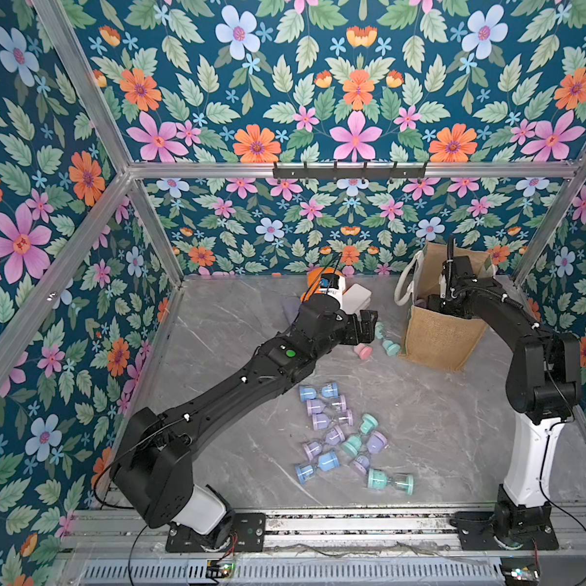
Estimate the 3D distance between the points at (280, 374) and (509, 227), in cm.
92.5
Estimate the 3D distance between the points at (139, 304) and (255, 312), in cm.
33.8
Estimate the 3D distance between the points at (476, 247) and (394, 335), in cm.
41.7
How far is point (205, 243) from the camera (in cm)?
115.6
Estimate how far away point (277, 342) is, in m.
0.60
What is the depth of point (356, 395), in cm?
95.9
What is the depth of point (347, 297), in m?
1.11
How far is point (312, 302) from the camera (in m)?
0.61
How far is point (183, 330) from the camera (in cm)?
109.5
